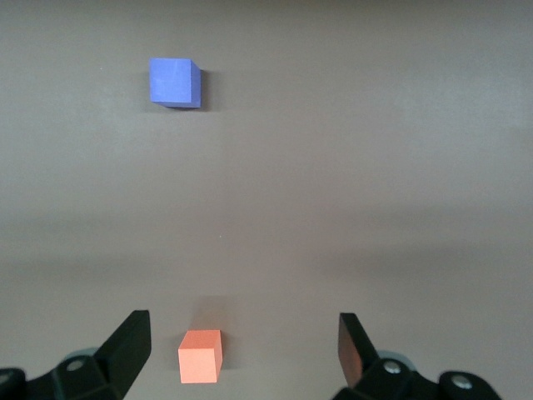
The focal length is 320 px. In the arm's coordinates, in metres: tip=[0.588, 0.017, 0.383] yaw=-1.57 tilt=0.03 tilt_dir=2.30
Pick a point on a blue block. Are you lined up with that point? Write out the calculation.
Blue block: pixel (175, 77)
Where the gripper would land: (265, 205)
Offset right in the image ≈ -0.122 m
Offset up in the image ≈ 0.195 m
Image right, in the arm's axes = (cos(yaw), sin(yaw)) = (cos(-1.57), sin(-1.57)) = (0.001, -1.000)
Image up, in the arm's axes = (-sin(yaw), cos(yaw)) = (1.000, 0.001)
Move = offset right × image right + offset up × image up = -0.122 × (0.001, -1.000) + 0.195 × (1.000, 0.001) = (0.195, 0.122) m
Goal = tip + move = (0.588, 0.017) + (0.195, 0.122) = (0.783, 0.139) m
Distance to move = √(0.195² + 0.122²) = 0.230 m
Lined up (within 0.02 m)? 0.230 ≥ 0.02, so no
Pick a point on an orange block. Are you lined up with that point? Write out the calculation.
Orange block: pixel (201, 347)
Where the gripper would land: (265, 205)
Offset right in the image ≈ -0.111 m
Offset up in the image ≈ -0.236 m
Image right, in the arm's axes = (cos(yaw), sin(yaw)) = (cos(-1.57), sin(-1.57)) = (0.001, -1.000)
Image up, in the arm's axes = (-sin(yaw), cos(yaw)) = (1.000, 0.001)
Move = offset right × image right + offset up × image up = -0.111 × (0.001, -1.000) + (-0.236) × (1.000, 0.001) = (-0.236, 0.111) m
Goal = tip + move = (0.588, 0.017) + (-0.236, 0.111) = (0.352, 0.128) m
Distance to move = √((-0.236)² + 0.111²) = 0.261 m
Lined up (within 0.02 m)? 0.261 ≥ 0.02, so no
